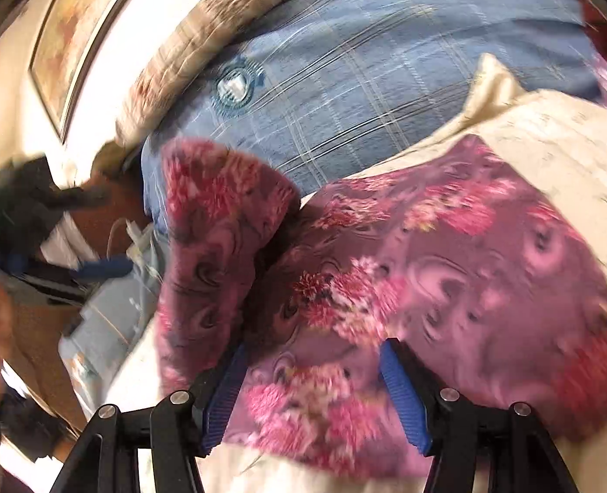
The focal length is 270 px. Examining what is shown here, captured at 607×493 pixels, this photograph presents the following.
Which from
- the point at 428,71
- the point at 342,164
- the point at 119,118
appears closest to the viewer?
the point at 428,71

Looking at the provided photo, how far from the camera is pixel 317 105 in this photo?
421 millimetres

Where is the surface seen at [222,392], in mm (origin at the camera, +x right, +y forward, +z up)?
(-28, 78, -49)

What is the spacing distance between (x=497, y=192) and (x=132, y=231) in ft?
2.938

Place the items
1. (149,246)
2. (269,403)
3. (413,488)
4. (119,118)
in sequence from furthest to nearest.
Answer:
(149,246) → (119,118) → (269,403) → (413,488)

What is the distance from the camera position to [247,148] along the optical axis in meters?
0.513

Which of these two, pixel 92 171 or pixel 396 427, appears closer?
pixel 396 427

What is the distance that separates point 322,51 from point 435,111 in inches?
8.55

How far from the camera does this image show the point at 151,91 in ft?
1.584

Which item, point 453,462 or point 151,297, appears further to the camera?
point 151,297

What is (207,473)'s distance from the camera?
121 mm

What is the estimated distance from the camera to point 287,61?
0.410 metres

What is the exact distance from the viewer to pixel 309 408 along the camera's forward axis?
0.107 m

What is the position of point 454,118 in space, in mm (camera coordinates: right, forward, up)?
(212, 307, 191)

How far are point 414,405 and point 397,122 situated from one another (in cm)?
39.8

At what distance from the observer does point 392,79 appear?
0.342 m

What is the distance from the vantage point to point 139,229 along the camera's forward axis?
76.0 centimetres

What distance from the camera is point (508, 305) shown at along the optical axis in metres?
0.076

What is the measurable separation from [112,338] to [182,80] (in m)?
0.608

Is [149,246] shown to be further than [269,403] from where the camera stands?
Yes

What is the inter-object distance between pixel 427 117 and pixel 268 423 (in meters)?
0.414

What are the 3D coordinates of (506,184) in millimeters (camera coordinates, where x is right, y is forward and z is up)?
(112, 115, 38)

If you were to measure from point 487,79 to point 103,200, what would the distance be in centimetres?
105.2
